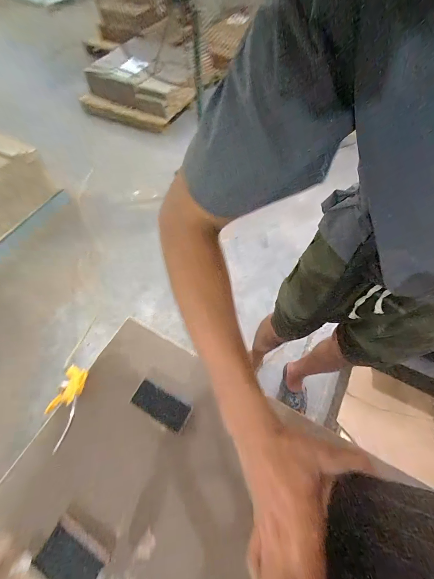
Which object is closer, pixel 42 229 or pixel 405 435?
pixel 405 435

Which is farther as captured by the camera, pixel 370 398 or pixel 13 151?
pixel 13 151

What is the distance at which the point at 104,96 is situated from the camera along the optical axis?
212.5 centimetres

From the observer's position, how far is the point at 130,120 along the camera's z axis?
221.1 cm

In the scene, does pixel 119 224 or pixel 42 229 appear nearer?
pixel 42 229

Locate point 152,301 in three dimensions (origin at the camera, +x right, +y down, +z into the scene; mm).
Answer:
(-410, 79, 1604)

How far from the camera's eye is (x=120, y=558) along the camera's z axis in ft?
1.268

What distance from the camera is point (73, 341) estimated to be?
1418 millimetres

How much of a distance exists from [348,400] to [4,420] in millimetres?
1607

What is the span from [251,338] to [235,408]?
1.359 meters

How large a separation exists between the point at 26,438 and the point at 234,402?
1.409 m

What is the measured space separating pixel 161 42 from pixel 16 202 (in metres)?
1.751

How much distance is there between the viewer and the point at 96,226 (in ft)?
6.583

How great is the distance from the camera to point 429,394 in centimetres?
110.6

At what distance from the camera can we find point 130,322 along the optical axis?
0.548 metres

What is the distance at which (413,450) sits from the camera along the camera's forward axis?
1.109 m

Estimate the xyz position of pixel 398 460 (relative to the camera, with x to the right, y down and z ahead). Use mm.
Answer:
(799, 752, 1116)

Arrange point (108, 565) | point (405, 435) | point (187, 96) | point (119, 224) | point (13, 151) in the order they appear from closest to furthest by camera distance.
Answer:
point (108, 565) < point (405, 435) < point (13, 151) < point (119, 224) < point (187, 96)

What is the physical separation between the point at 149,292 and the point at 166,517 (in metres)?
1.300

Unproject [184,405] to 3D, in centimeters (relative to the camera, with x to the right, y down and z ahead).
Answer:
(-6.1, 21.7, 47.2)

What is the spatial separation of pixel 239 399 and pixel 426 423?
50.53 inches

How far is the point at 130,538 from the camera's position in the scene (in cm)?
39.9

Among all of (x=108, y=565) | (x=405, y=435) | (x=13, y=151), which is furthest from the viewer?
(x=13, y=151)
